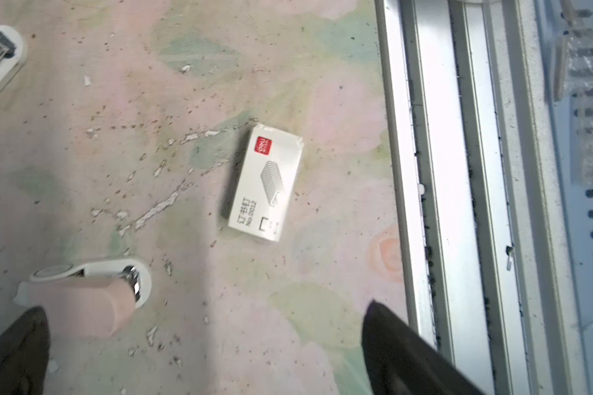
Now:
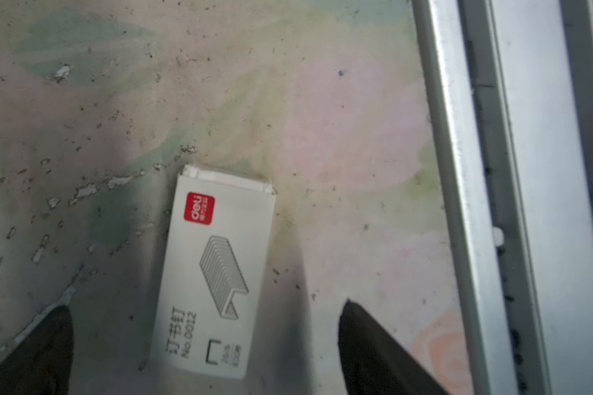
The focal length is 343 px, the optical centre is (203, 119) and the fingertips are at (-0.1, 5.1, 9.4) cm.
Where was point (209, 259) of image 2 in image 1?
[266, 173]
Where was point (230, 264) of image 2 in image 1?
[277, 177]
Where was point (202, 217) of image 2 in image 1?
[264, 150]
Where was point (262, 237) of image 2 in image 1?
[294, 166]
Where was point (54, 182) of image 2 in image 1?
[172, 130]
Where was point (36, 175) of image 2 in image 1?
[163, 124]
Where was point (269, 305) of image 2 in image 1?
[292, 211]
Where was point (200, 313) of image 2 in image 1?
[258, 202]
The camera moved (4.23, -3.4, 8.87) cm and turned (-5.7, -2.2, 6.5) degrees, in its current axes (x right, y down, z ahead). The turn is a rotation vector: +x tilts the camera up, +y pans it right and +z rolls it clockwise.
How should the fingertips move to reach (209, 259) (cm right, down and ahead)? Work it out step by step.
In image 1: (266, 173)
Lens distortion: small
With the camera's turn undone = (266, 173) rotated by (5.7, 2.2, -6.5) degrees = (283, 131)
Parallax in y = 131 - 259 = -128 px
Pixels from centre = 131 - 119 = 12 px
Depth = (focal length * move down - pixels from centre * move ahead) / parallax = (343 * (-3.4) - 12 * 8.87) / (-128) = (-1166.2 - 106.44) / (-128) = -1272.64 / (-128) = 9.9 cm
Right of the camera ~ 0.2 cm
Down from the camera ~ 3.8 cm
From the fingertips = (right, down, depth) - fingertips = (0.2, 3.8, 9.9) - (-0.1, 5.1, 9.4) = (0.3, -1.3, 0.5) cm
If I closed now, would that point be between the fingertips? maybe
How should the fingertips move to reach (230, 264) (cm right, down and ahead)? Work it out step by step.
In image 1: (277, 177)
Lens distortion: small
With the camera's turn undone = (277, 177) rotated by (5.7, 2.2, -6.5) degrees = (294, 133)
Parallax in y = 133 - 264 = -131 px
Pixels from centre = 133 - 119 = 14 px
Depth = (focal length * move down - pixels from centre * move ahead) / parallax = (343 * (-3.4) - 14 * 8.87) / (-131) = (-1166.2 - 124.18) / (-131) = -1290.38 / (-131) = 9.9 cm
Right of the camera ~ 0.8 cm
Down from the camera ~ 3.9 cm
From the fingertips = (right, down, depth) - fingertips = (0.8, 3.9, 9.9) - (-0.1, 5.1, 9.4) = (0.9, -1.2, 0.5) cm
If I closed now, would that point be between the fingertips? maybe
